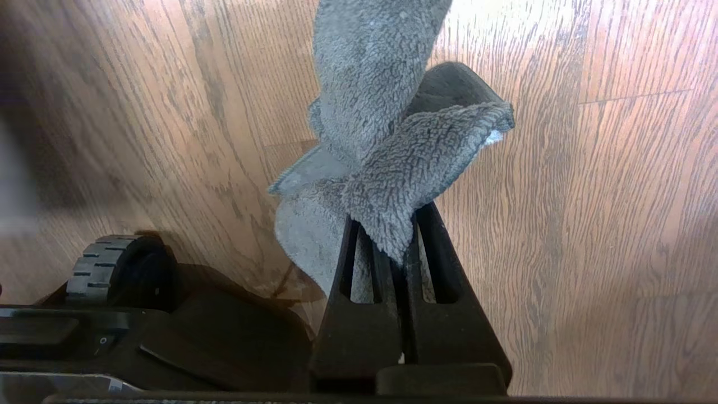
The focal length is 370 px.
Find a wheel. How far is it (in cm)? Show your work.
Location: (123, 271)
Opposite edges: (74, 268), (173, 274)
Size in the image = √((173 - 74)² + (274 - 268)²) = 99 px
True size ≈ 12.4 cm
Distance = focal length · true size / size in the image = 370 · 12.4 / 99 = 46.3 cm
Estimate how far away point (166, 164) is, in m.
0.476
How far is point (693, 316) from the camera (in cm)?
58.2
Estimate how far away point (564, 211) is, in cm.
47.8
